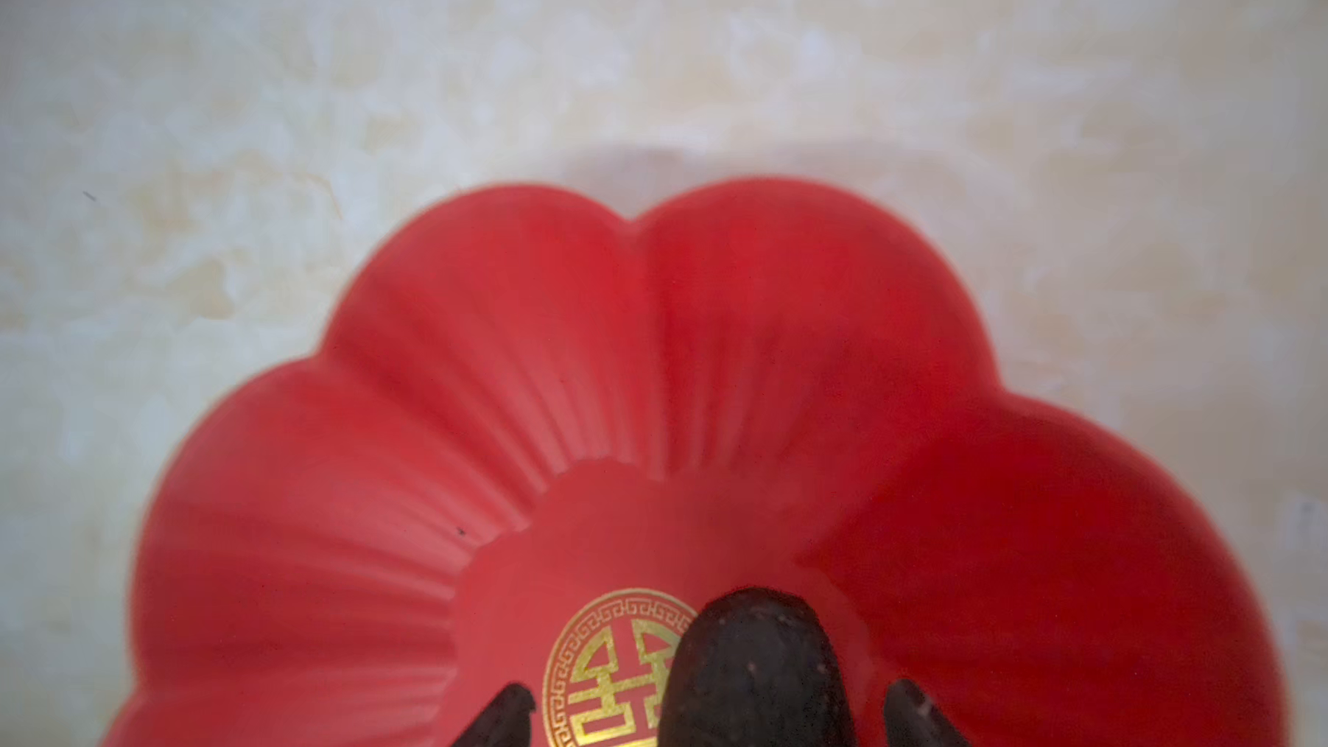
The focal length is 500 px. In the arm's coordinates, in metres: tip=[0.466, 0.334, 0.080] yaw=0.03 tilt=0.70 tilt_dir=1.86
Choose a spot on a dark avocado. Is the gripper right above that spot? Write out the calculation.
Dark avocado: at (753, 719)
Where the gripper would land: (704, 696)
Error right in the picture: about 0.010 m
Error up in the picture: about -0.003 m
Picture right, in the arm's axes = (cos(yaw), sin(yaw)) = (cos(0.03), sin(0.03)) = (1.000, 0.030)
Picture up, in the arm's axes = (-sin(yaw), cos(yaw)) = (-0.030, 1.000)
Move = error right * picture right + error up * picture up = 0.010 * (1.000, 0.030) + (-0.003) * (-0.030, 1.000) = (0.010, -0.003) m
Target = tip + move = (0.466, 0.334) + (0.010, -0.003) = (0.476, 0.331) m
Length of the move = sqrt(0.010^2 + (-0.003)^2) = 0.010 m
Lined up (within 0.02 m)? 0.010 < 0.02, so yes
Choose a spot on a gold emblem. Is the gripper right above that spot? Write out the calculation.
Gold emblem: at (612, 703)
Where the gripper would land: (704, 696)
Error right in the picture: about -0.036 m
Error up in the picture: about -0.016 m
Picture right, in the arm's axes = (cos(yaw), sin(yaw)) = (cos(0.03), sin(0.03)) = (1.000, 0.030)
Picture up, in the arm's axes = (-sin(yaw), cos(yaw)) = (-0.030, 1.000)
Move = error right * picture right + error up * picture up = -0.036 * (1.000, 0.030) + (-0.016) * (-0.030, 1.000) = (-0.036, -0.017) m
Target = tip + move = (0.466, 0.334) + (-0.036, -0.017) = (0.430, 0.317) m
Length of the move = sqrt((-0.036)^2 + (-0.017)^2) = 0.040 m
Lined up (within 0.02 m)? 0.040 >= 0.02, so no
